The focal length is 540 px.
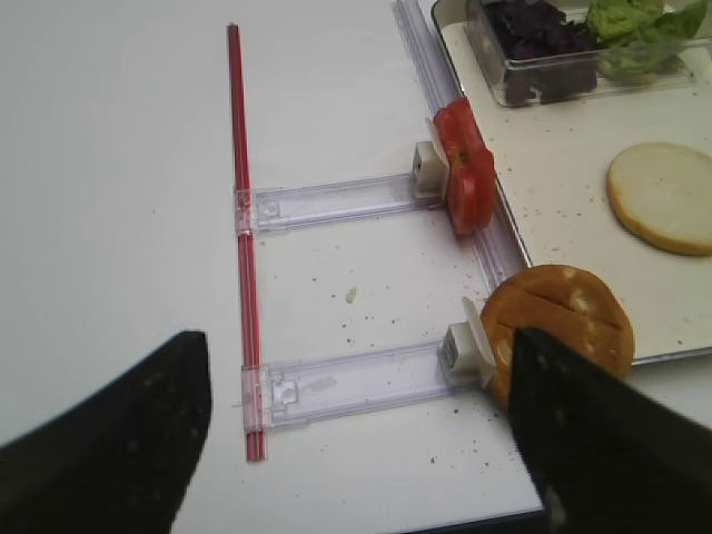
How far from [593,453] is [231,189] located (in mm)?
364

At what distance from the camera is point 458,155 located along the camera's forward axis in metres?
0.36

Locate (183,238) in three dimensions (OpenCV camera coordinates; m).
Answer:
(-0.125, -0.002, 0.391)

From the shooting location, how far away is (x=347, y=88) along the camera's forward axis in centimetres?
47.4

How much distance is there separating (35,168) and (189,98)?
5.22 inches

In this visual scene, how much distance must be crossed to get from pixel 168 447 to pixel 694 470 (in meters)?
0.08

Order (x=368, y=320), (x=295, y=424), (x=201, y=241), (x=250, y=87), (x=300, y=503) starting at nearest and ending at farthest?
(x=300, y=503) → (x=295, y=424) → (x=368, y=320) → (x=201, y=241) → (x=250, y=87)

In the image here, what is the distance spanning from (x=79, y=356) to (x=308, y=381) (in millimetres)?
145

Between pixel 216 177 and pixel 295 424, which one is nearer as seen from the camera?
pixel 295 424

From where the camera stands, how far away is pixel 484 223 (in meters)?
0.36

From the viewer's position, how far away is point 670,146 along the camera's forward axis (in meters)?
0.41

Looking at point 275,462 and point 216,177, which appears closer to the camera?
point 275,462

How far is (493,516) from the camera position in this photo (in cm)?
29.3

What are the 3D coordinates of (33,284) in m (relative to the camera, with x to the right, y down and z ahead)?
(-0.220, 0.029, 0.373)

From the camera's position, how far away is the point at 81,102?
468mm

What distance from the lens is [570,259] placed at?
0.38m

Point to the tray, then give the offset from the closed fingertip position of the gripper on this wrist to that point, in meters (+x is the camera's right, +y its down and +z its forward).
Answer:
(555,199), offset (0.145, -0.058, 0.282)

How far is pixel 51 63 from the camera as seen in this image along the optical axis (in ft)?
1.63
